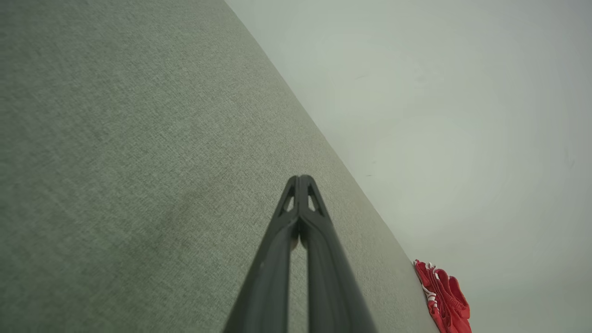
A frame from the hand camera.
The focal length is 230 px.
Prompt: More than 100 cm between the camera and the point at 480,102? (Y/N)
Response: N

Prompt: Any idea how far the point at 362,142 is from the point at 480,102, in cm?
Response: 28.8 cm

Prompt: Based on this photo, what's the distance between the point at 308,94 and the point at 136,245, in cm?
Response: 52.4 cm

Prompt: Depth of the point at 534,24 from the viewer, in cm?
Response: 43.1 cm

